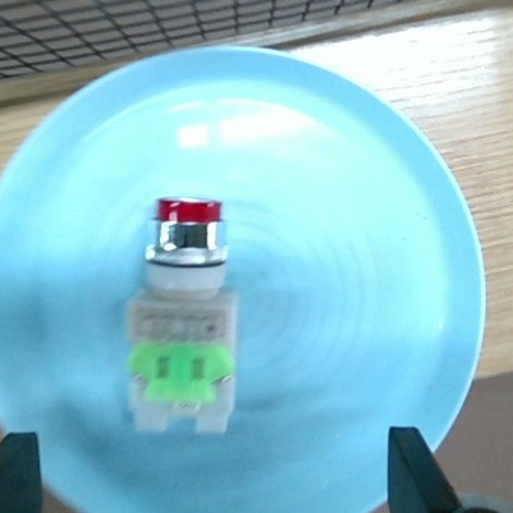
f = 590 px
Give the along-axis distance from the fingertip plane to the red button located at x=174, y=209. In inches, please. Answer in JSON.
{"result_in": 2.0}
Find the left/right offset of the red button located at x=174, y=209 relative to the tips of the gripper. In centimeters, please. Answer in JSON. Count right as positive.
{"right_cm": -1.8}
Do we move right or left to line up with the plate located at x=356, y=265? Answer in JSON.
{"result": "right"}
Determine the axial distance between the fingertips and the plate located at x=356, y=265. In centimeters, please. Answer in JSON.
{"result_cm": 6.1}
